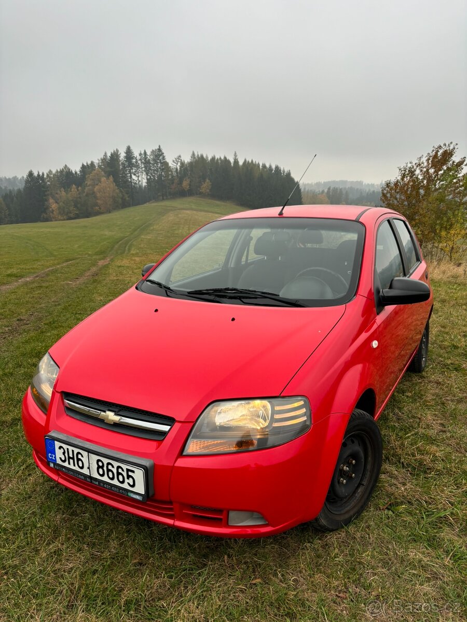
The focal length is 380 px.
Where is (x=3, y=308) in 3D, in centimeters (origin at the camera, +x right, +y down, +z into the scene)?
(-439, -4, 735)

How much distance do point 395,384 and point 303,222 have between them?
137 cm

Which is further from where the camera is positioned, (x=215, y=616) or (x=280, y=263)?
(x=280, y=263)

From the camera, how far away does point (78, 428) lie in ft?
5.71

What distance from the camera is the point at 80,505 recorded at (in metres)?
2.18

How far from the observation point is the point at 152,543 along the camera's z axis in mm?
1913

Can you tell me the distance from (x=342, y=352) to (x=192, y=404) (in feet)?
2.50

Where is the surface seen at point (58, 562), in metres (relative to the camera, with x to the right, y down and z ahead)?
(-0.83, 1.19, 1.82)

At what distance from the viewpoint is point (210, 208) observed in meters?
67.9

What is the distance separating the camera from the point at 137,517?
83.6 inches

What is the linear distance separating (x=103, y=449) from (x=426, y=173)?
695 inches

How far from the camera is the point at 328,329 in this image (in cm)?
193

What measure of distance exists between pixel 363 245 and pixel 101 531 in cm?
226

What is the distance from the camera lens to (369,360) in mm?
2080

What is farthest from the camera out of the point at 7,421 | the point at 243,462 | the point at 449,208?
the point at 449,208

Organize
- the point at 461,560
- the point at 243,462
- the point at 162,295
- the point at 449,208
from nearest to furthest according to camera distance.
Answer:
the point at 243,462
the point at 461,560
the point at 162,295
the point at 449,208

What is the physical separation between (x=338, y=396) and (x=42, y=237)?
103ft

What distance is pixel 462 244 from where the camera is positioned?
46.8 ft

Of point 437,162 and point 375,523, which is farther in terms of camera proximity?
point 437,162

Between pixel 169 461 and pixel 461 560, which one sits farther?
pixel 461 560

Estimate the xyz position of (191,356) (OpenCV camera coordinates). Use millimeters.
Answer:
(-199, 218, 1826)

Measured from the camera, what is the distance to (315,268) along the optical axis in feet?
8.33

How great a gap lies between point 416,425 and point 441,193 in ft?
46.5
